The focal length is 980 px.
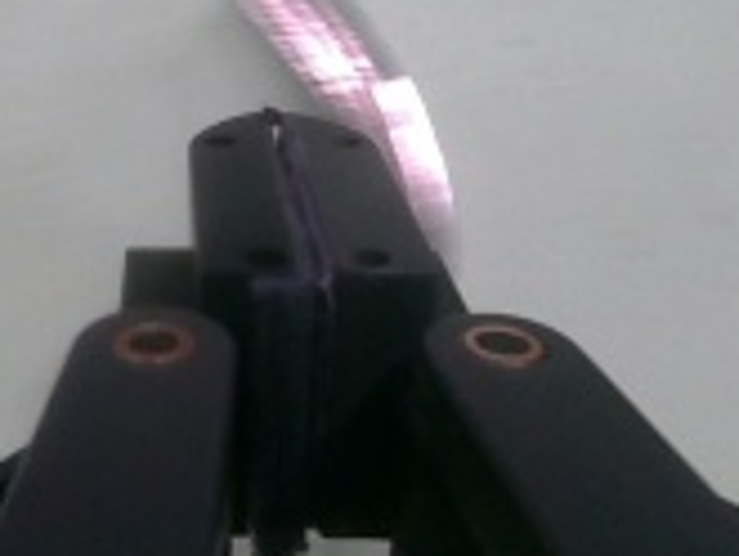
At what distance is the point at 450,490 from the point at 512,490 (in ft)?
0.039

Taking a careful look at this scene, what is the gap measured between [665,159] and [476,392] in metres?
0.086

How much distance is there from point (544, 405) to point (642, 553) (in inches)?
0.62

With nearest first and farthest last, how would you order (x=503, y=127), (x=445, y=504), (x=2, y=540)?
(x=2, y=540), (x=445, y=504), (x=503, y=127)

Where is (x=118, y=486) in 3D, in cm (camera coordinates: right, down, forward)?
(-1.6, 1.3, 6.1)

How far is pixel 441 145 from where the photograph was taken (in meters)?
0.137

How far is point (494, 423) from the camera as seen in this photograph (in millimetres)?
73

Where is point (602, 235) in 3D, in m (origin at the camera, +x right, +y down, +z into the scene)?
(0.032, -0.006, 0.145)

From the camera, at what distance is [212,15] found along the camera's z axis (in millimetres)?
126

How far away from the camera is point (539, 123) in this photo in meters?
0.144

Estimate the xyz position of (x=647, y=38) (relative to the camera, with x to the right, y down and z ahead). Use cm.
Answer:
(4.0, -3.5, 15.3)

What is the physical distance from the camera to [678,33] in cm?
15.6

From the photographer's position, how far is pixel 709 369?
0.148 m

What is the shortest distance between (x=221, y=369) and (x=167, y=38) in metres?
0.064

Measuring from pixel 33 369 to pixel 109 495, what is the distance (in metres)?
0.056

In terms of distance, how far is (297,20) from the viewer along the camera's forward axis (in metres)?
0.131

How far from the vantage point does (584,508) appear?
0.065m

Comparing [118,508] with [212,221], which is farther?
[212,221]

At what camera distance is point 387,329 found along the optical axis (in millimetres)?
85

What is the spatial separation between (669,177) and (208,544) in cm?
11.1

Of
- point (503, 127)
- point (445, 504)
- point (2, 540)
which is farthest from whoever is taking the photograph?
point (503, 127)

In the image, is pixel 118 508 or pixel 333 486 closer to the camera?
pixel 118 508

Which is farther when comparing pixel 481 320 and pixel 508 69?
pixel 508 69
